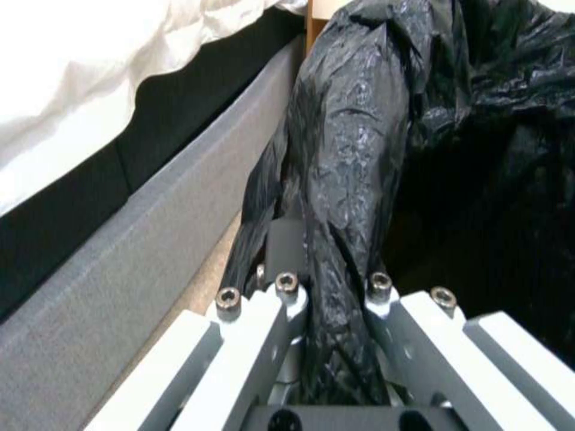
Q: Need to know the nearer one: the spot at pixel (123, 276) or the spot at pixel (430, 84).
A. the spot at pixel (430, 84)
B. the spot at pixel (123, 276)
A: A
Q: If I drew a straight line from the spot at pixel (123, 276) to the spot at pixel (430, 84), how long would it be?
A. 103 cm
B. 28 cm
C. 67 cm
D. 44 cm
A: D
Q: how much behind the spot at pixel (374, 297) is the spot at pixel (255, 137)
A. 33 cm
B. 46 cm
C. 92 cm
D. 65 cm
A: D
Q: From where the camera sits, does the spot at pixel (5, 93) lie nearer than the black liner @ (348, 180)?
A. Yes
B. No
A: B
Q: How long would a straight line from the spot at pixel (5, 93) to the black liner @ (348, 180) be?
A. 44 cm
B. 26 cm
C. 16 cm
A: B
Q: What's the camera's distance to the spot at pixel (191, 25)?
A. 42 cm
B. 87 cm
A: A
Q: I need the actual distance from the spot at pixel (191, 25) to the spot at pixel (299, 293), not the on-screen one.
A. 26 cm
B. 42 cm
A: B
